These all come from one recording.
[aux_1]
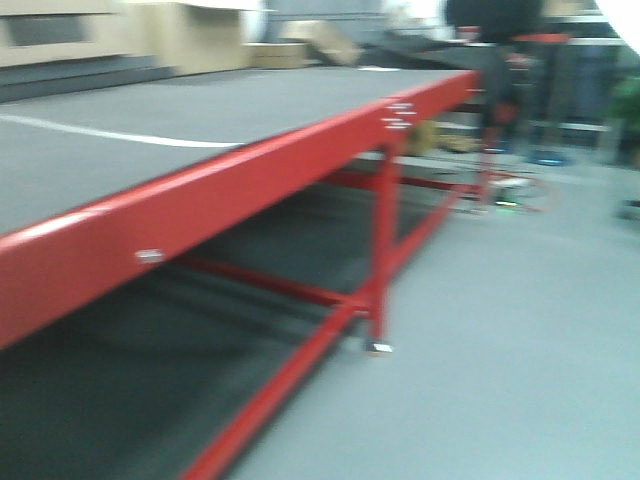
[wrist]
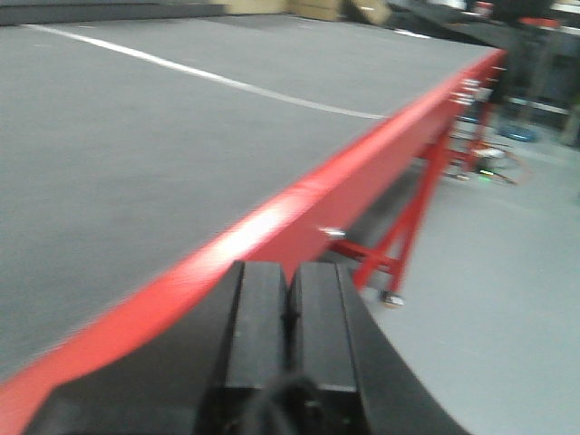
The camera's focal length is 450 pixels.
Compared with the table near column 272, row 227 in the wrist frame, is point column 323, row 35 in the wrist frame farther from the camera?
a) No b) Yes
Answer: b)
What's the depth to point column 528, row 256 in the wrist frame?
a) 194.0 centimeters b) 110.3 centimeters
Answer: a)
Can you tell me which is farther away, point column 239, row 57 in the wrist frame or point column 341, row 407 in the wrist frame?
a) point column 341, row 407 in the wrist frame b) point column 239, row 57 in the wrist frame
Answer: b)
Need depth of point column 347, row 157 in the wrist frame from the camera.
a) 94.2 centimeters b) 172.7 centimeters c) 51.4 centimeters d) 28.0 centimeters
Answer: c)
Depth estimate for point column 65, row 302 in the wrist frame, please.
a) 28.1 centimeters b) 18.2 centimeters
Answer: a)
